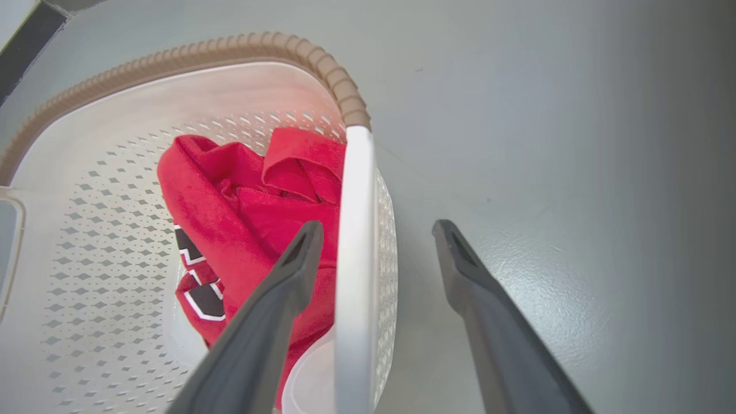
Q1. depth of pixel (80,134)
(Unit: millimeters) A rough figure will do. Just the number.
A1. 182

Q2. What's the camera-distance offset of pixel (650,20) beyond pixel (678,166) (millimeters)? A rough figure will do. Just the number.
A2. 33

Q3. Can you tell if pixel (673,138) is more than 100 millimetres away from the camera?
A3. Yes.

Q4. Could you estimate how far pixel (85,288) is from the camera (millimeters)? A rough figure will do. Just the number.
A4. 212

